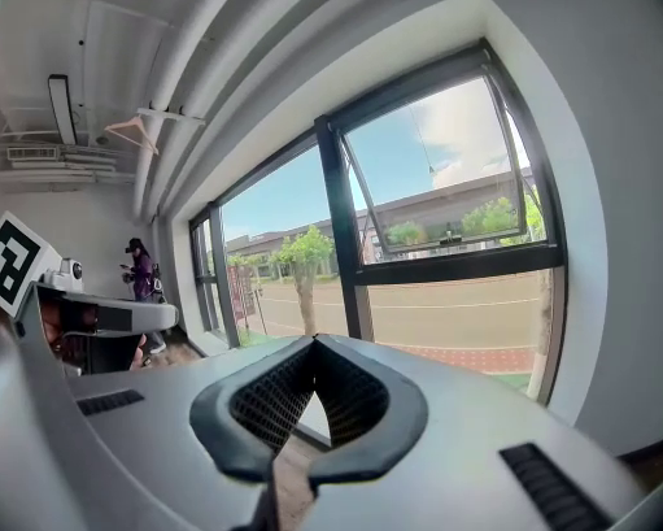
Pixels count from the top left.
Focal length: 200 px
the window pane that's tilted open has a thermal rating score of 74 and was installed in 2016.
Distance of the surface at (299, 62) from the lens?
Approximately 2.0 feet

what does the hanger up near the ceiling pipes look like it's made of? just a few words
wood or wood-colored plastic

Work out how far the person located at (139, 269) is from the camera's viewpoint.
Approximately 6.1 feet

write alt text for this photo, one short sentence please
a gripper with black textured fingers points toward big windows overlooking a sunny street.

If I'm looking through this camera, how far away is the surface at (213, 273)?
Approximately 7.2 feet

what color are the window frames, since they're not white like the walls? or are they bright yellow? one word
black

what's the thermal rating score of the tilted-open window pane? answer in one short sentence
its thermal rating score is 74.

